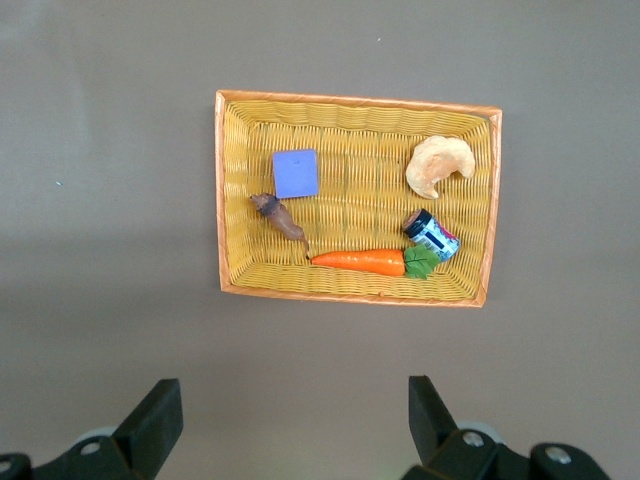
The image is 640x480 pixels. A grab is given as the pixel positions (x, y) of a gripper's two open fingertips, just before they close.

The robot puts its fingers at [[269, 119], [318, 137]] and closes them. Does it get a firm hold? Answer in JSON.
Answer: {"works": false, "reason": "misses"}

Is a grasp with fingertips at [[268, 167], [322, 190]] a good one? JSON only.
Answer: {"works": true}

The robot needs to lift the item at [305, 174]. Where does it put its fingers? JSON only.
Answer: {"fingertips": [[264, 182], [313, 206]]}

